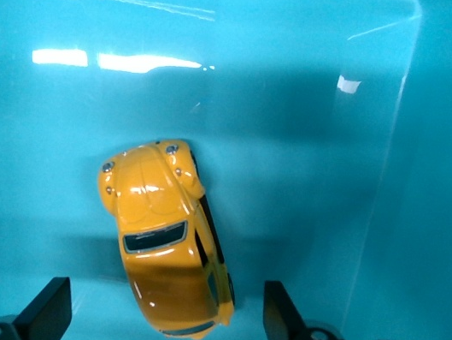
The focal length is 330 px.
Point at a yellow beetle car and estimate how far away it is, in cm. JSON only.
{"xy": [161, 240], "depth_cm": 14.9}
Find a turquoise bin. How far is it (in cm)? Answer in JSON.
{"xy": [324, 93], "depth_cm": 16.0}
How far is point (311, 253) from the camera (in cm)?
18.3
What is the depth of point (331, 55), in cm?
15.5
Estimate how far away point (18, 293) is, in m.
0.20
